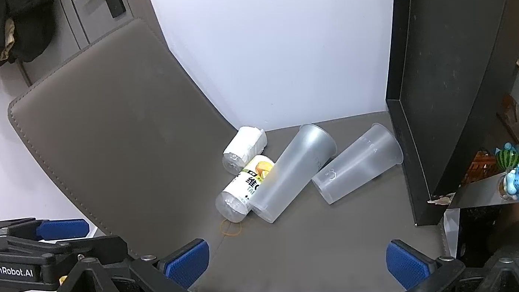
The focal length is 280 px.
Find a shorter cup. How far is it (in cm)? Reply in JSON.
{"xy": [358, 161], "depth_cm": 40.6}
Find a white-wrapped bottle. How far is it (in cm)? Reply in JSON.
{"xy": [245, 148], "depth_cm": 53.0}
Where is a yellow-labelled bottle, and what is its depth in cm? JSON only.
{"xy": [246, 187], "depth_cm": 46.4}
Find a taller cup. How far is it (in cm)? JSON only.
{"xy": [295, 171], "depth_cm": 44.6}
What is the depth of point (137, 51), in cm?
42.6
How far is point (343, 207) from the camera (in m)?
0.43
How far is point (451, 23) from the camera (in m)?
0.23
